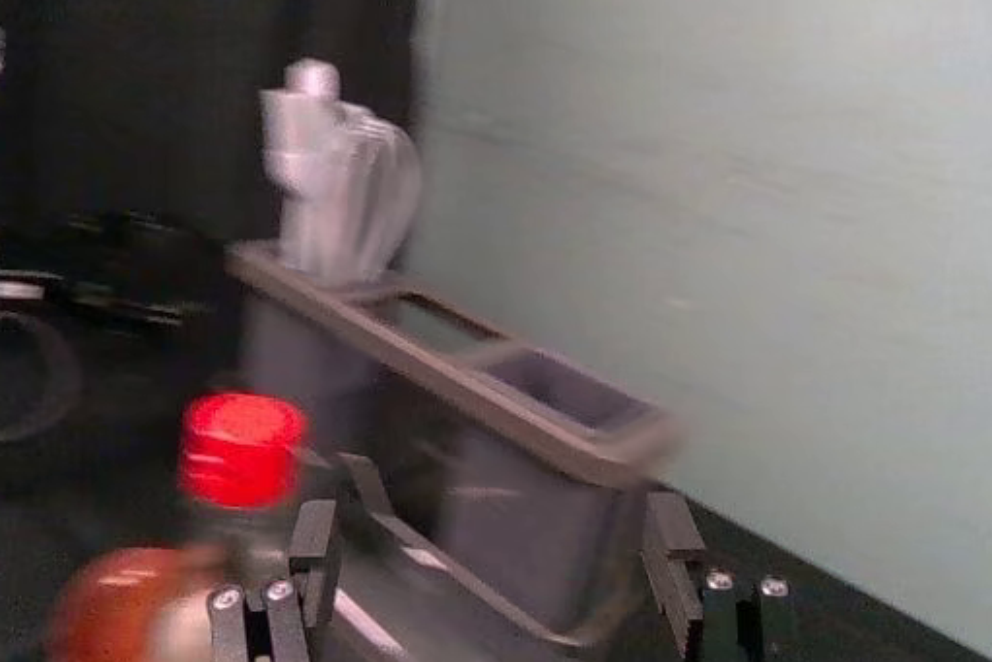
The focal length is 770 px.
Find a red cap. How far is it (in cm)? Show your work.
Location: (239, 437)
Edges: (233, 505), (248, 395)
Size in pixels = √((248 − 233)² + (505 − 395)²) = 111 px
Real size ≈ 3.1 cm
Distance = focal length × real size ÷ size in pixels = 770 × 3.1 ÷ 111 = 21.5 cm
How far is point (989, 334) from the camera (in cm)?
67.3
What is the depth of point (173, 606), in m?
0.35
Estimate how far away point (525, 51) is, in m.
0.94
